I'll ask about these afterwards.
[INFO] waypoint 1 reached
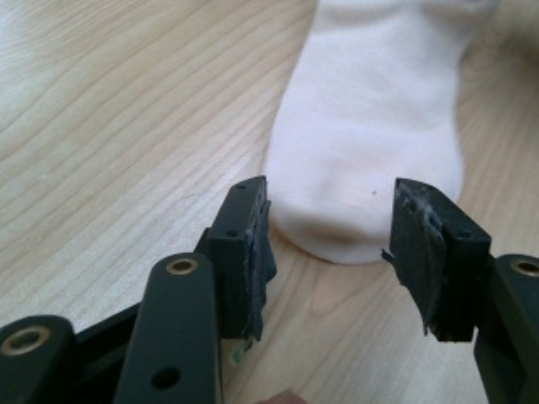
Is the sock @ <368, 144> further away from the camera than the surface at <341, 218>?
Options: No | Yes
Yes
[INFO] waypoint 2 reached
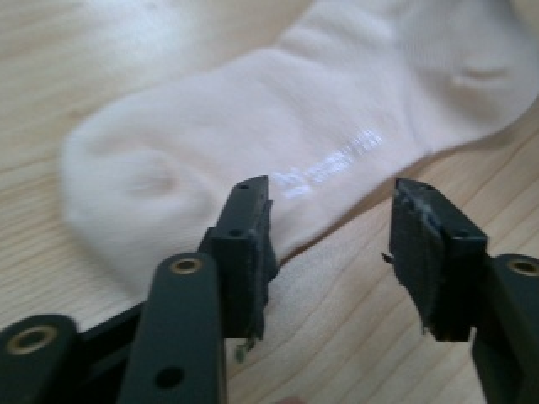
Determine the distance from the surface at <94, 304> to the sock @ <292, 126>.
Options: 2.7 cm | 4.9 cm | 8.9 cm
8.9 cm
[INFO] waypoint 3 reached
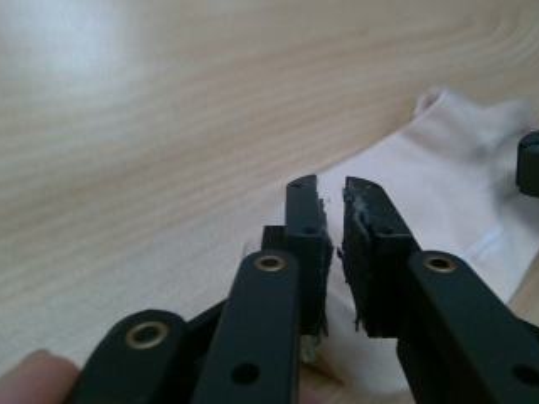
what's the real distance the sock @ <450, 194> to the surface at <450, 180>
0.8 cm
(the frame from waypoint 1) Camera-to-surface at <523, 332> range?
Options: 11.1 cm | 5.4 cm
5.4 cm
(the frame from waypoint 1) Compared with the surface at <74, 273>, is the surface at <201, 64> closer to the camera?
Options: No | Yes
No
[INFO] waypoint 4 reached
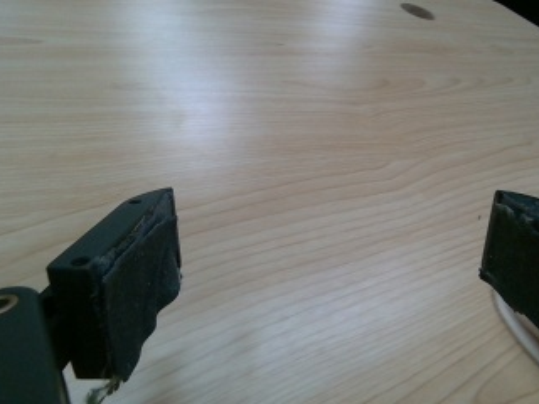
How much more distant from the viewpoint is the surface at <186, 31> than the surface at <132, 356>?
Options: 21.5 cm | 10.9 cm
21.5 cm
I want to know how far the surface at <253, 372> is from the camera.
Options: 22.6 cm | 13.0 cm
13.0 cm
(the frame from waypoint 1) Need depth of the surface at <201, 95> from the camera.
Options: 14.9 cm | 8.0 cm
14.9 cm
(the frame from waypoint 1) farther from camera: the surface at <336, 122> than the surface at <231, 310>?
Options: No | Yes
Yes
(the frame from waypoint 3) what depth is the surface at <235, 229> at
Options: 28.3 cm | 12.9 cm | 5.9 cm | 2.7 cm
12.9 cm
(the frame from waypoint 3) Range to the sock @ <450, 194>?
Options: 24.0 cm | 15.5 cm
15.5 cm
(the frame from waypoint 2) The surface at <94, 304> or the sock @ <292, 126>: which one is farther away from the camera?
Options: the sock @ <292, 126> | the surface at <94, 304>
the sock @ <292, 126>
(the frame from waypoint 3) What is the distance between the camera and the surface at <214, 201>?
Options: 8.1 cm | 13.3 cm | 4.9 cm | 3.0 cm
13.3 cm
